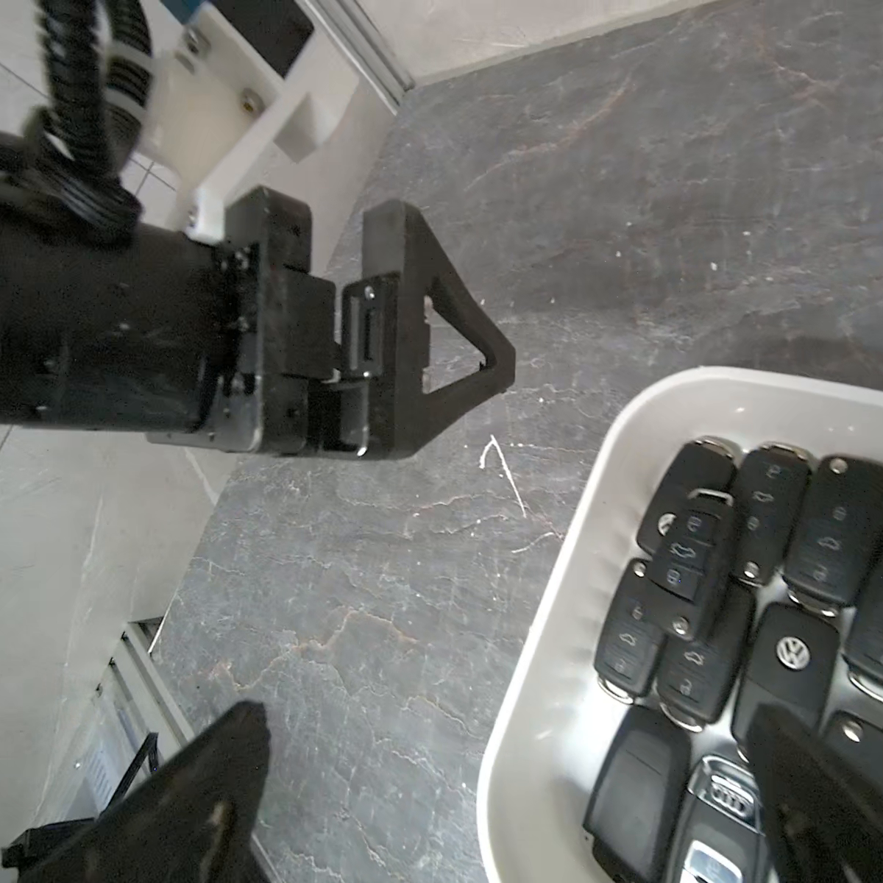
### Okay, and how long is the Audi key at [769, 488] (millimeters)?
68 mm.

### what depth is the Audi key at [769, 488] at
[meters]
0.247 m.

